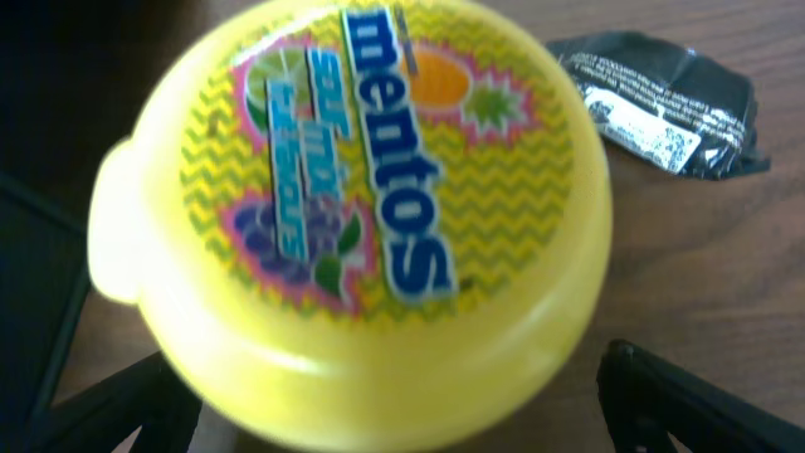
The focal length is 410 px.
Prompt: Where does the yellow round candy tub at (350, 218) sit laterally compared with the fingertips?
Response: Roughly 4 mm left for the yellow round candy tub at (350, 218).

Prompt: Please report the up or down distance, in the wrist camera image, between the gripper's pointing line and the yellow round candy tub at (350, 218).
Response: Offset is 57 mm up.

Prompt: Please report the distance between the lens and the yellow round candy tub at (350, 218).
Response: I'd say 36 mm.

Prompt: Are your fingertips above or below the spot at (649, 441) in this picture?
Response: In the picture, the fingertips are above the spot at (649, 441).

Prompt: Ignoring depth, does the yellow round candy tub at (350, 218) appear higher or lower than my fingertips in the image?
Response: In the image, the yellow round candy tub at (350, 218) appears higher than the fingertips.

